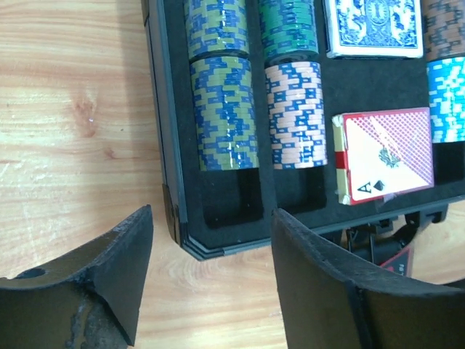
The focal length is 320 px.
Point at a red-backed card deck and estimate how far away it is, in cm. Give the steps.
Pixel: (381, 138)
Edge pixels: (380, 111), (386, 195)
Size in pixels = √((386 − 380)² + (195 − 111)²) = 84 px
Real size ≈ 6.3 cm
Depth = focal length × real size ÷ size in pixels = 320 × 6.3 ÷ 84 = 24.0 cm
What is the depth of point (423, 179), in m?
0.251
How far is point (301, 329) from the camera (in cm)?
9.8
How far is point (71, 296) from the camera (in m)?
0.062
